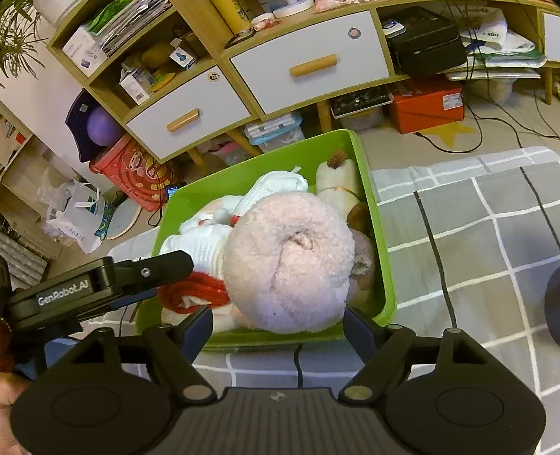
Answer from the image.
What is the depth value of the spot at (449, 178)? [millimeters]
259
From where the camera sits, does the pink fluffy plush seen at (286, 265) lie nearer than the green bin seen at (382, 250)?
Yep
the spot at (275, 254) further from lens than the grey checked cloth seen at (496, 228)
Nope
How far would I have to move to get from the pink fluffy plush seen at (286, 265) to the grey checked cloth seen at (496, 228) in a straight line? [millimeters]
216
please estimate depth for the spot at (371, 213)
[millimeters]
206
